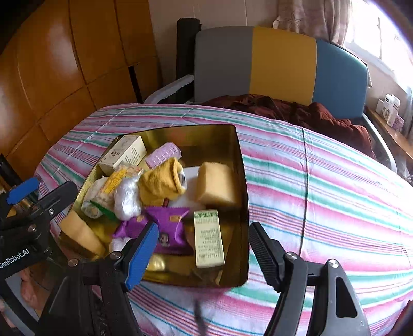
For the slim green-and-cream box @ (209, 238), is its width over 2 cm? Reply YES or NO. YES
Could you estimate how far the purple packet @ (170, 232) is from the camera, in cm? 17.7
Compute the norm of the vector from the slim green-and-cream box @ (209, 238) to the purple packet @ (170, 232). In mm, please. 46
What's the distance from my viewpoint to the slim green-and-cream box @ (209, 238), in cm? 17.3
